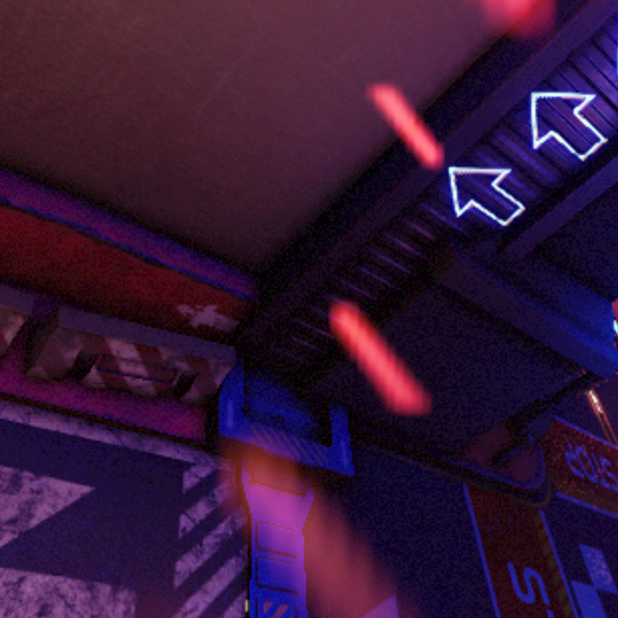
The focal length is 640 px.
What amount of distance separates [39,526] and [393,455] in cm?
636

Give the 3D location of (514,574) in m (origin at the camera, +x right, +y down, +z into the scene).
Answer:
(3.98, 4.94, 12.53)

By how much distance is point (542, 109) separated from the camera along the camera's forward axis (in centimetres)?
770

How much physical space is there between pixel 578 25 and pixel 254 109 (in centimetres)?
405

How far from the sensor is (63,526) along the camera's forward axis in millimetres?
7950

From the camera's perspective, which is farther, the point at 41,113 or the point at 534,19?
the point at 41,113

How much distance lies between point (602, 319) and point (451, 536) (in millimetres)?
4778

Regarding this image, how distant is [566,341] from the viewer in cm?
1020

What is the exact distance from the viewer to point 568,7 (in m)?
6.65

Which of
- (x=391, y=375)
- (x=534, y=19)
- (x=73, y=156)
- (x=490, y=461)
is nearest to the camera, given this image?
(x=534, y=19)

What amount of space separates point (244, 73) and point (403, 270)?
3.76 m

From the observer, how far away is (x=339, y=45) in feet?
24.5

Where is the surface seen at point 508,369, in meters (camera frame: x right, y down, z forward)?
(3.54, 1.01, 11.11)

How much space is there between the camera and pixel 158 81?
25.2 feet

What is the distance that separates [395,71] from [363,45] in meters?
0.57

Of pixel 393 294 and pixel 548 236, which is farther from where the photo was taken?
pixel 393 294

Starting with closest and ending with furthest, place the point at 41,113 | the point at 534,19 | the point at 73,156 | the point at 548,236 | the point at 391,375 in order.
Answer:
the point at 534,19 < the point at 41,113 < the point at 73,156 < the point at 548,236 < the point at 391,375

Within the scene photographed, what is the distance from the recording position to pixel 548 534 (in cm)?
1410

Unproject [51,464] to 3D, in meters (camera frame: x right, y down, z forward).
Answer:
(-2.89, 1.71, 8.26)

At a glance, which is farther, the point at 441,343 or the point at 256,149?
the point at 441,343

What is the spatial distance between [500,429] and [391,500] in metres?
4.60

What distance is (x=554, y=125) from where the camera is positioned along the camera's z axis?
25.9 ft

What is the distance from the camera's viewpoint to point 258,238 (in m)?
9.76
